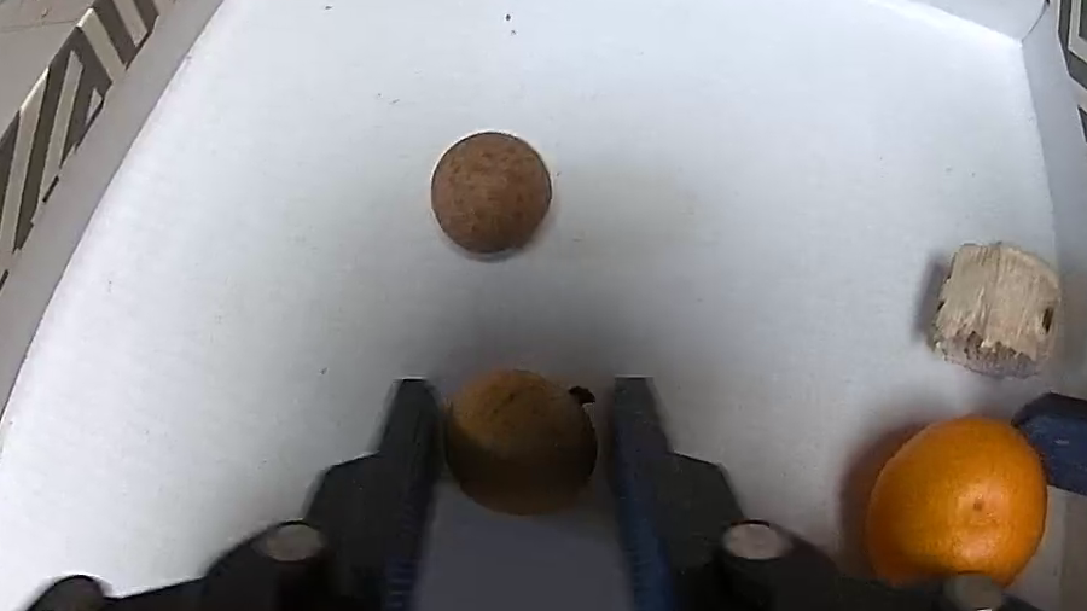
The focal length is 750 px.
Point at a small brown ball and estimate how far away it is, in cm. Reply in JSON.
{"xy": [519, 443], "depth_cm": 10.6}
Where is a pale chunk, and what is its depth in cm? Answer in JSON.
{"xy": [1003, 296], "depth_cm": 11.8}
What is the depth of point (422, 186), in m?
0.152
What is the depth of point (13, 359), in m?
0.121
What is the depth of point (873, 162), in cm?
15.8
